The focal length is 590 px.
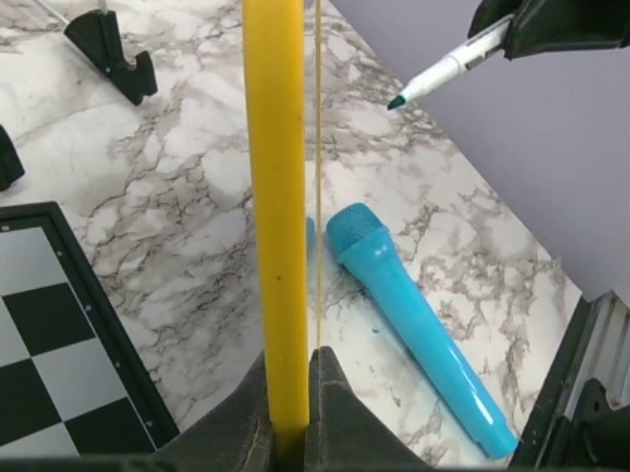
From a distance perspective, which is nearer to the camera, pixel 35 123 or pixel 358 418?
pixel 358 418

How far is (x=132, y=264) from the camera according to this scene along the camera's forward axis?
374 mm

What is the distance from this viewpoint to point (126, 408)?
0.964 ft

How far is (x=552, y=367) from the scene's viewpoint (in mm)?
601

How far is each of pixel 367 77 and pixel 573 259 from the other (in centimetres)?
37.3

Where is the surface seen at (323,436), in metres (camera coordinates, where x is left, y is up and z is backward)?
(-0.001, -0.030, -0.086)

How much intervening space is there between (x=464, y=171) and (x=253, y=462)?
28.01 inches

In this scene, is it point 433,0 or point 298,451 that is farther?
point 433,0

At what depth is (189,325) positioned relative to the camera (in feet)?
1.22

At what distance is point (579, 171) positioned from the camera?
754mm

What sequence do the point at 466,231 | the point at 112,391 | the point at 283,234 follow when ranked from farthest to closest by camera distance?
the point at 466,231 > the point at 112,391 > the point at 283,234

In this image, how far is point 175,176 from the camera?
44.4 cm

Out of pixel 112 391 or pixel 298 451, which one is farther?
pixel 112 391

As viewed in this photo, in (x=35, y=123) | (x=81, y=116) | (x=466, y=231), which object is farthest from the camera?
(x=466, y=231)

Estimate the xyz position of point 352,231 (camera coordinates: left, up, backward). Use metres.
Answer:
(-0.030, 0.003, -0.467)

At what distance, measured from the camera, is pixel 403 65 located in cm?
83.2

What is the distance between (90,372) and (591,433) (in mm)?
467

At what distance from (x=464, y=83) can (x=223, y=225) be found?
0.48 m

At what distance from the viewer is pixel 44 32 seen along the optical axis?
45.3 centimetres

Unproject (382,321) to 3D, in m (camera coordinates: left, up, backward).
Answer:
(-0.056, -0.071, -0.483)

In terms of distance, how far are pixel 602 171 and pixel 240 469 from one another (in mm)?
772

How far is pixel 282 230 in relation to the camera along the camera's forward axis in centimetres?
7.6

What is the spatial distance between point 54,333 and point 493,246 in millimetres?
514
